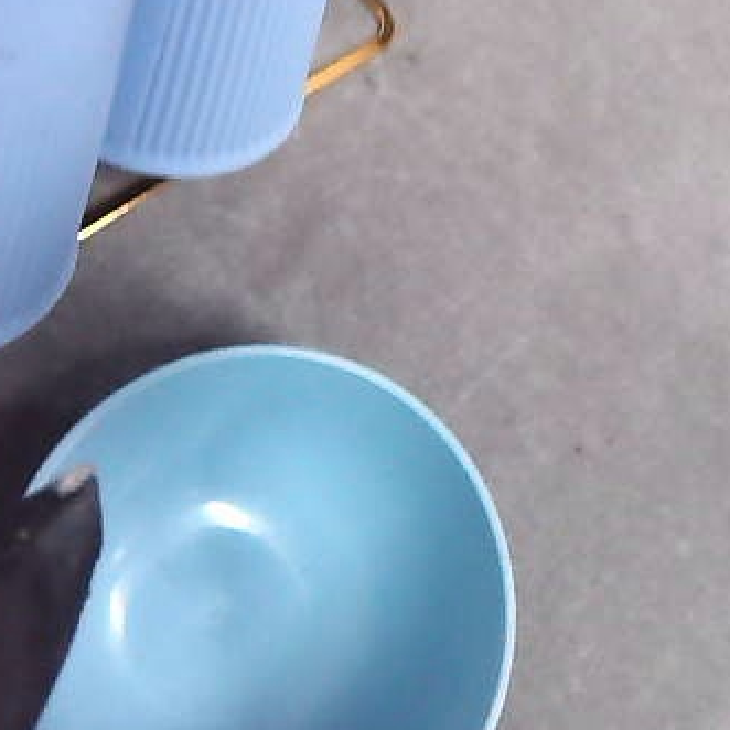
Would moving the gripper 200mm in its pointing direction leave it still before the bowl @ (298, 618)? no
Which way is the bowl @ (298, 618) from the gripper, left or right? Left, as far as I can tell.
